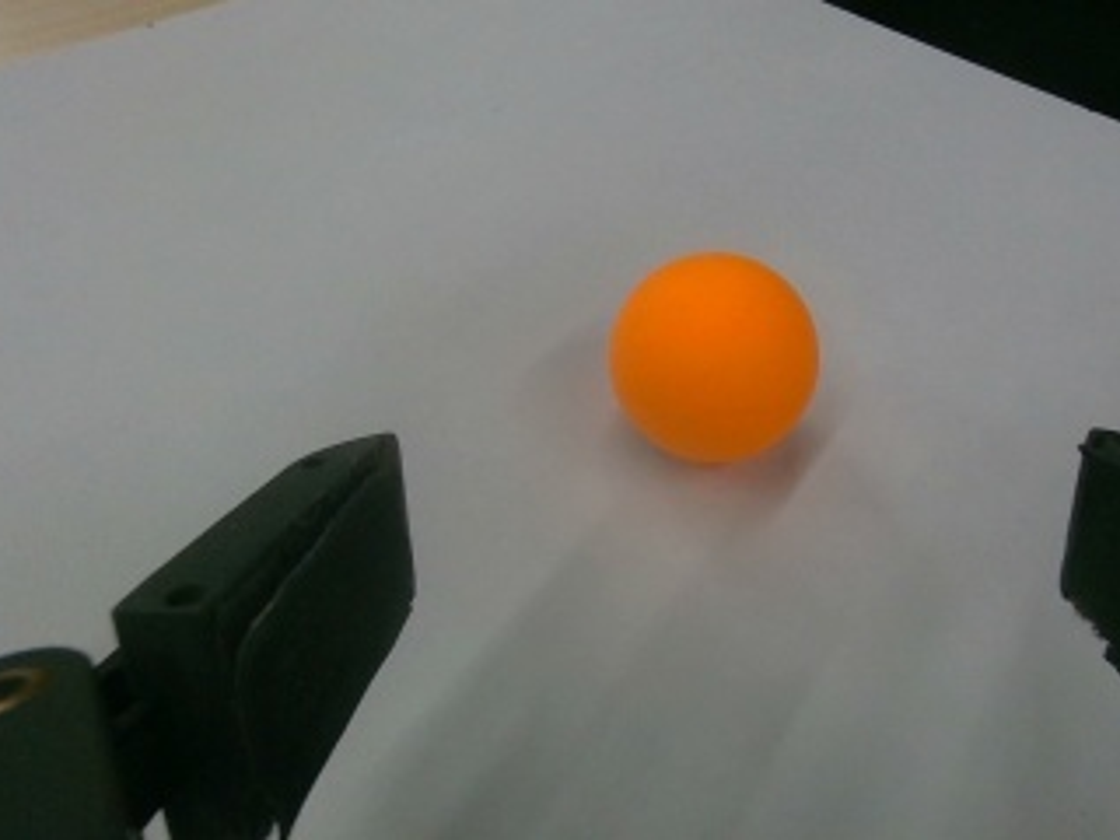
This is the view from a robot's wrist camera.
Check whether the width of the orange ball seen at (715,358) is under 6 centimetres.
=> Yes.
